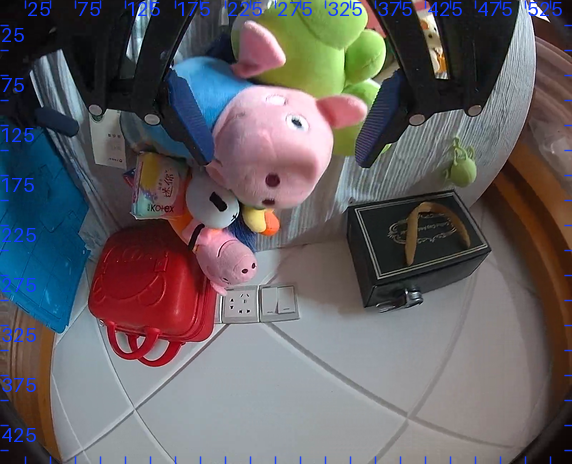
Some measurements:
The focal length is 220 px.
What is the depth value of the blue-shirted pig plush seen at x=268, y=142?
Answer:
4.7 inches
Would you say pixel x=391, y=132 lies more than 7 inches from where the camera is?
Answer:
No
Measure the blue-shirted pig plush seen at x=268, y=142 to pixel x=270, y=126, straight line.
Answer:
0.5 inches
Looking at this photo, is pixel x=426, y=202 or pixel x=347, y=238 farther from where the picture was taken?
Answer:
Pixel x=347, y=238
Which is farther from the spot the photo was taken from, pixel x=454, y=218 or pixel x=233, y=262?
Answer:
Pixel x=454, y=218
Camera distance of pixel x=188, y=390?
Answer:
12.7 inches
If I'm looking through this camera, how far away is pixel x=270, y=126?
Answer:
4.9 inches
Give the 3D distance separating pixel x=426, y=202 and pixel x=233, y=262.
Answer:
14.8 inches
